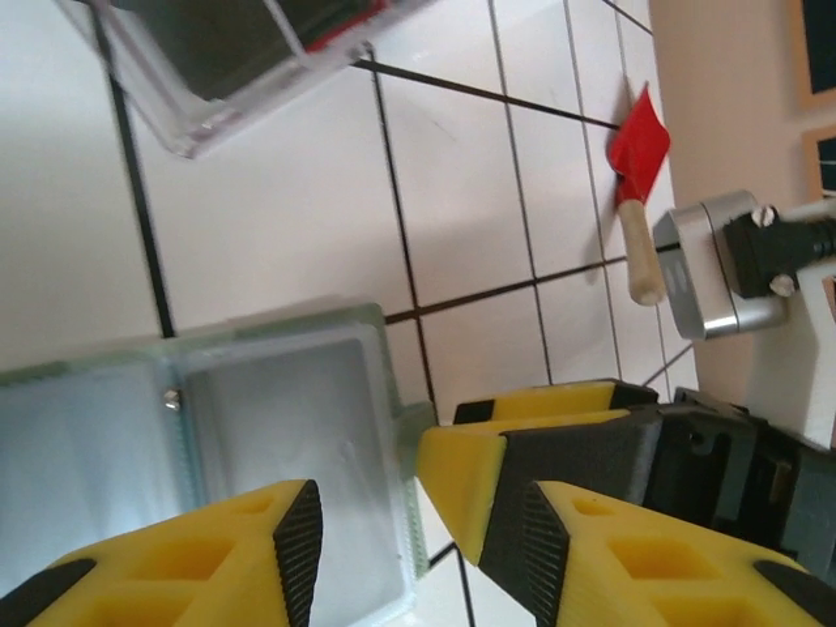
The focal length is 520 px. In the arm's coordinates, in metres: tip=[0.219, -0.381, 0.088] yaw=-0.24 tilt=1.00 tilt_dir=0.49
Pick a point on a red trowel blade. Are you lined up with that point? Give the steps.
Red trowel blade: pixel (640, 146)
Going straight down, the gripper lands at: (212, 464)
Error right in the picture ≈ 0.329 m
Error up in the picture ≈ 0.209 m
Picture right, in the arm's axes = (cos(yaw), sin(yaw)) = (cos(-0.24), sin(-0.24)) = (0.971, -0.238)
Picture up, in the arm's axes = (-sin(yaw), cos(yaw)) = (0.238, 0.971)
Move = error right × picture right + error up × picture up = 0.329 × (0.971, -0.238) + 0.209 × (0.238, 0.971) = (0.369, 0.125) m
Target = tip + move = (0.219, -0.381) + (0.369, 0.125) = (0.588, -0.256) m
Distance to move = √(0.369² + 0.125²) = 0.390 m
Lined up (within 0.02 m)? 0.390 ≥ 0.02, so no
